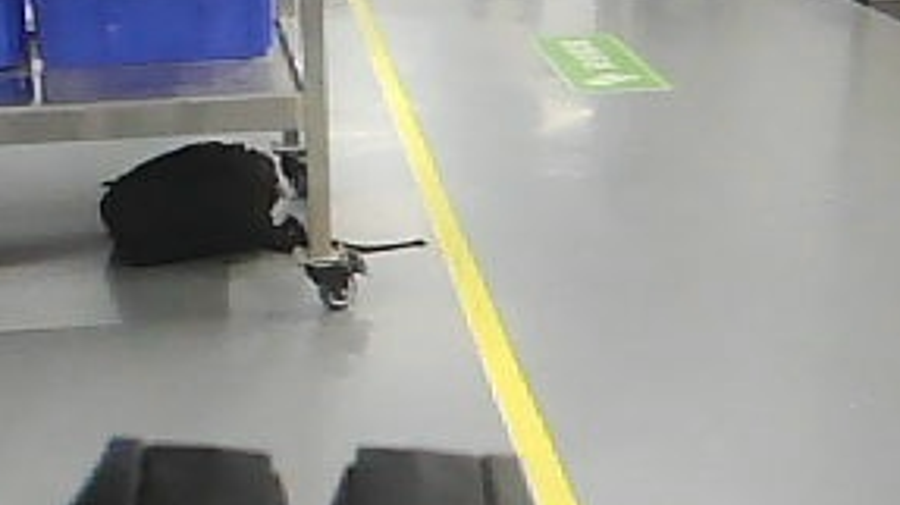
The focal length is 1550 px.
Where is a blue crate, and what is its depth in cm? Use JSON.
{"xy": [114, 7], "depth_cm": 275.3}
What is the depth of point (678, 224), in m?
2.909
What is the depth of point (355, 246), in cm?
285.4
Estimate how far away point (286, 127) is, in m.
2.478
